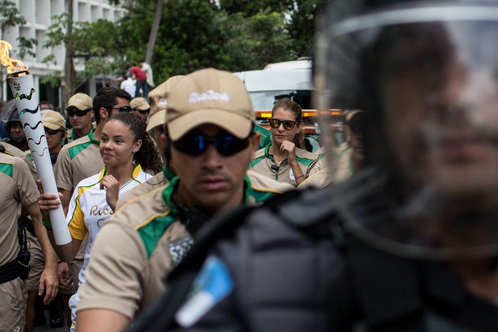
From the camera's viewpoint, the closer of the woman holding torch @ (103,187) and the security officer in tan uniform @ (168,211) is the security officer in tan uniform.
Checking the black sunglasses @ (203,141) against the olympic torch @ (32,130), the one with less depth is the black sunglasses.
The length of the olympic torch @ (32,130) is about 66cm.
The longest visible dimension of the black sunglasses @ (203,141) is 18cm.
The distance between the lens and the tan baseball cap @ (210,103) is 261cm.
